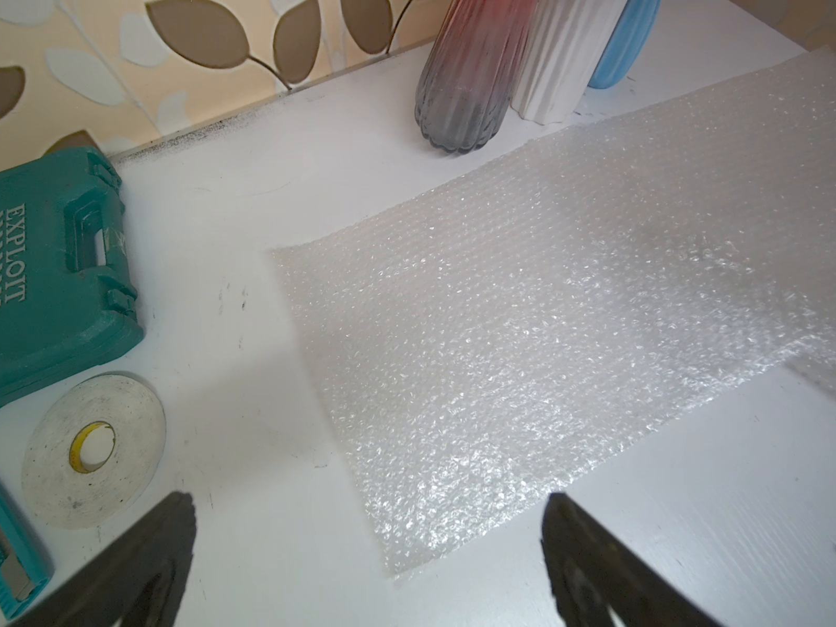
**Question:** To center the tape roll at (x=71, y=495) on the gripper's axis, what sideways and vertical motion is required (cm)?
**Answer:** The gripper should go 25 cm left and 18 cm down.

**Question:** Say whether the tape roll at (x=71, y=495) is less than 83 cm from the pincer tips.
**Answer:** Yes.

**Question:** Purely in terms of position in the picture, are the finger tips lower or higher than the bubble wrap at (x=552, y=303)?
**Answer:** In the picture, the finger tips appear lower than the bubble wrap at (x=552, y=303).

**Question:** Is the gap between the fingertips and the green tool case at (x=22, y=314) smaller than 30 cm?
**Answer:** No.

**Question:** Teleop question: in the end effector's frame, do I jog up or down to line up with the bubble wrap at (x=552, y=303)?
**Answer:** Shift down.

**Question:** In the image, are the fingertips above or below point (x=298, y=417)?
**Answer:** In the image, the fingertips are below point (x=298, y=417).

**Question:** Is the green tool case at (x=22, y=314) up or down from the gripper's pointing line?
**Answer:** Go down.

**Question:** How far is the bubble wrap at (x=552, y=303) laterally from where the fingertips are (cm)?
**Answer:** Roughly 18 cm right for the bubble wrap.

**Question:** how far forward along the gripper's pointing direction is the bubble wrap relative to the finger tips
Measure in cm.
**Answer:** The bubble wrap: 24 cm.

